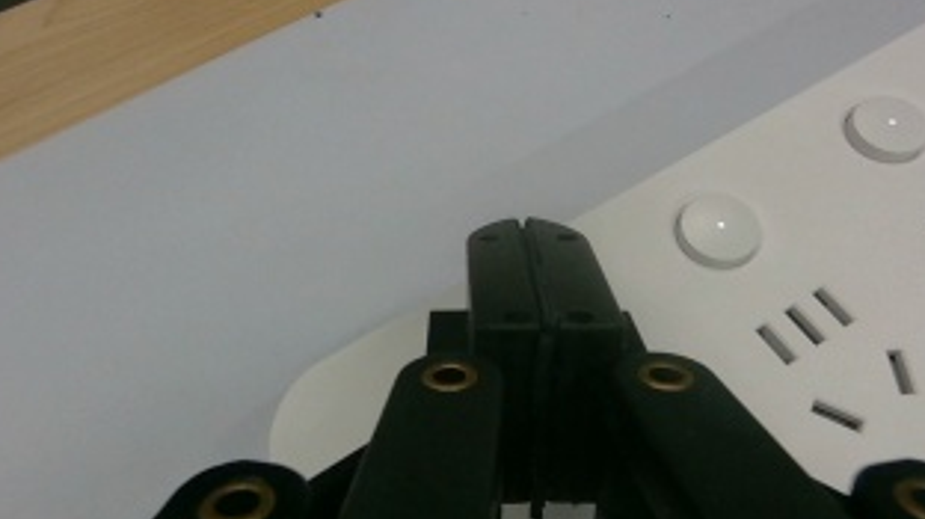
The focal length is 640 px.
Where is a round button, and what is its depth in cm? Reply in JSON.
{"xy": [718, 226], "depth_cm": 11.5}
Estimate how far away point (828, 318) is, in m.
0.107
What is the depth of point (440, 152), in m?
0.170
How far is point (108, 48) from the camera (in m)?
0.227
